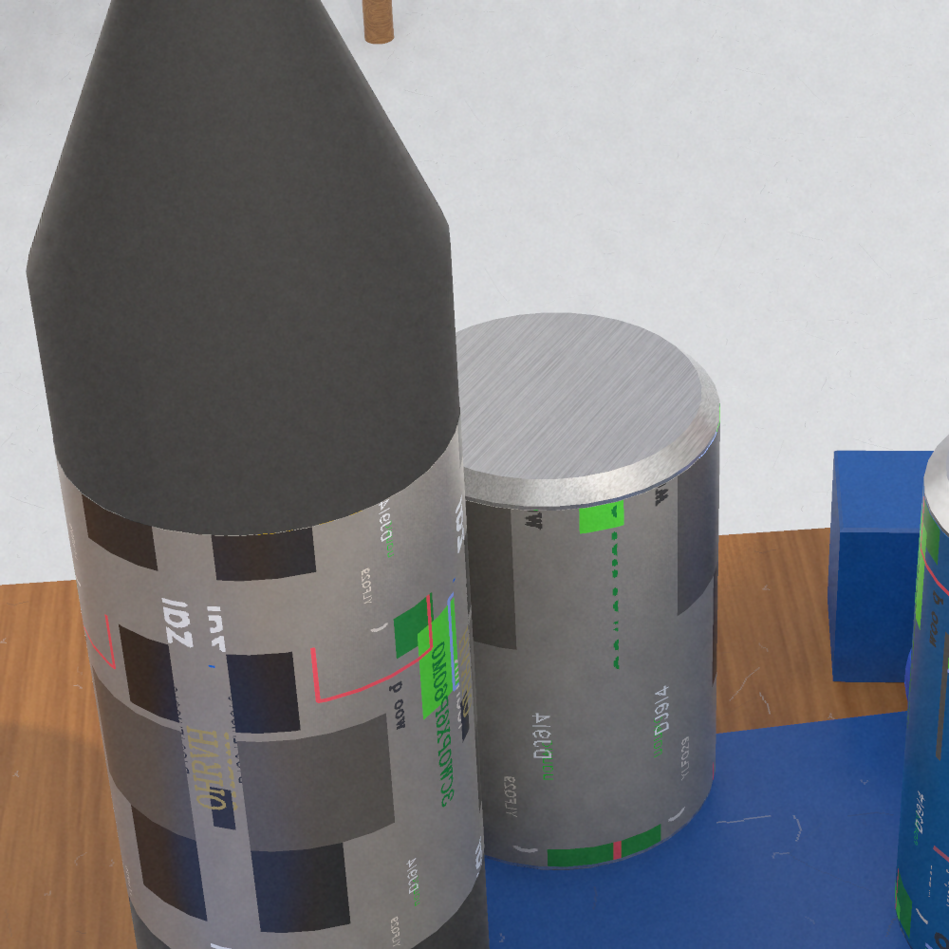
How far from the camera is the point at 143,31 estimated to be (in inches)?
16.68

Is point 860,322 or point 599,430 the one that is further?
point 860,322

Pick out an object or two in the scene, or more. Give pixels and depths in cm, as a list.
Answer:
- can (589, 584): 54.3 cm

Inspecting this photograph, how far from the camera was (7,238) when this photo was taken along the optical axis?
215.8 cm

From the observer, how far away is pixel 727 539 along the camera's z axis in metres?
0.70

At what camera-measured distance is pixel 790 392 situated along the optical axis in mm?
1916

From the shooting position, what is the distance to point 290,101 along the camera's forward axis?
0.43m

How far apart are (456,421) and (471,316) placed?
1551 mm

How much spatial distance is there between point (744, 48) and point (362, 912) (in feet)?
6.45

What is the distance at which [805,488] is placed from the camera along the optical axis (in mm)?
1815

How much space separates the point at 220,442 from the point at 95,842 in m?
0.20

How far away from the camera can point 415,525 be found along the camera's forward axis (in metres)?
0.47

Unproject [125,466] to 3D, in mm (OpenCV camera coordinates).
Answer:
(-61, -1, 450)

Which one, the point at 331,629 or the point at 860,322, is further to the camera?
the point at 860,322

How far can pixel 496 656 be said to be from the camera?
1.825 feet

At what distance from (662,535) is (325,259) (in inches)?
5.44

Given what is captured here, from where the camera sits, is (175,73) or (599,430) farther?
(599,430)

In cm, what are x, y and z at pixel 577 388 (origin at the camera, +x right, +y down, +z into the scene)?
(2.2, -1.9, 55.9)
